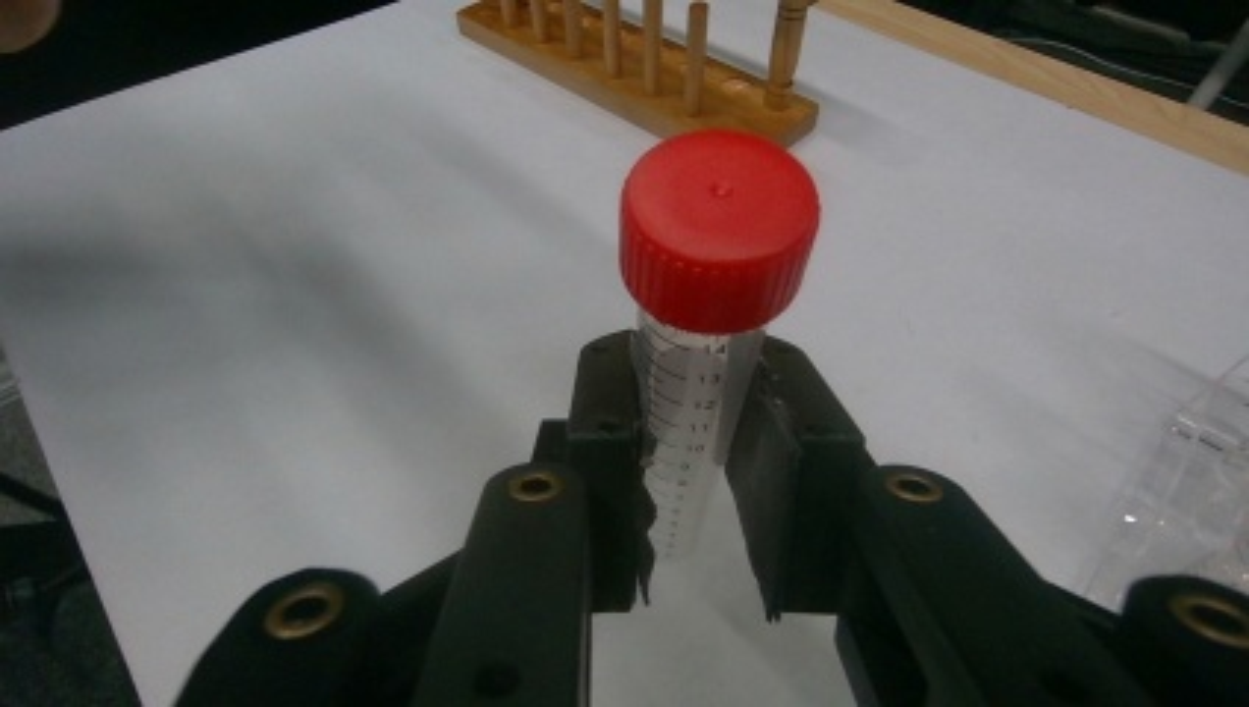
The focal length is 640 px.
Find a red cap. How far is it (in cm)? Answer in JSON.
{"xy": [723, 198], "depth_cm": 6.2}
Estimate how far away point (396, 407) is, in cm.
24.4
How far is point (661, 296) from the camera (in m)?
0.063
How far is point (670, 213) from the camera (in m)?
0.061
